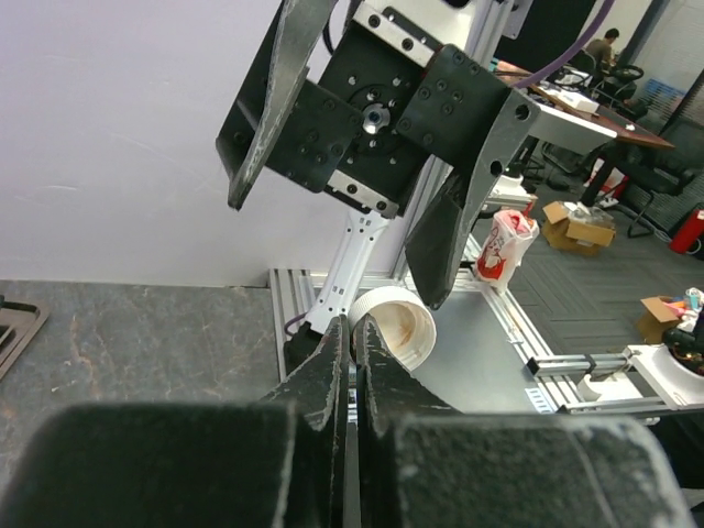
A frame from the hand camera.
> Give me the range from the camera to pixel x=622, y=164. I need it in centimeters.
I'd say 349.3 centimeters.
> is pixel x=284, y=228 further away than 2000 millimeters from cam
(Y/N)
N.
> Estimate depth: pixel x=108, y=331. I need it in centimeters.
Maybe 71.4 centimeters.
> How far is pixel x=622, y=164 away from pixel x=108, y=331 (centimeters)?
approx 390.2 centimeters
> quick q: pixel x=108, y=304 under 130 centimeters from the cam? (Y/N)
Y.
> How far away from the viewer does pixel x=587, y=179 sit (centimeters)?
Pixel x=587, y=179 sits about 389.6 centimeters away.
